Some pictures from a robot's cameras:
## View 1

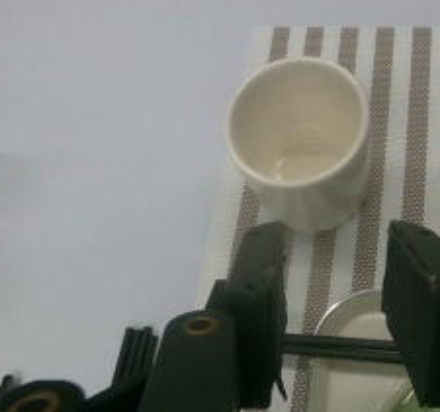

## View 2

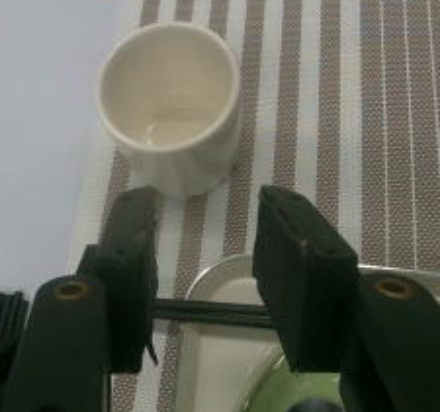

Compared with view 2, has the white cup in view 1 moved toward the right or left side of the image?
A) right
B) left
A

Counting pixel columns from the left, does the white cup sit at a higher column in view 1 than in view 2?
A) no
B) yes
B

